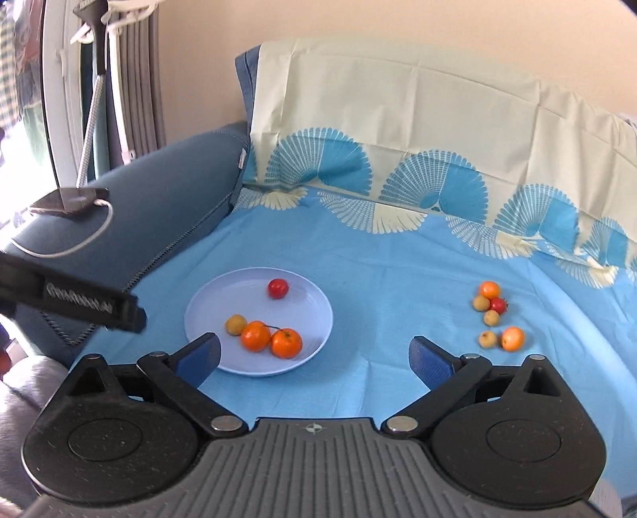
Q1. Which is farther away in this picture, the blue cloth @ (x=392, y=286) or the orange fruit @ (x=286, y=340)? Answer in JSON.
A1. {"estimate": "blue cloth"}

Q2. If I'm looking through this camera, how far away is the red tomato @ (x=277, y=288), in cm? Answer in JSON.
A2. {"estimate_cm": 42}

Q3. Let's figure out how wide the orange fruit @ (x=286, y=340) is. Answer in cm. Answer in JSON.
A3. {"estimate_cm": 4}

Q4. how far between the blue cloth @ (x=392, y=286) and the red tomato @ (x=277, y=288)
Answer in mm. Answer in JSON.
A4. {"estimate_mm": 187}

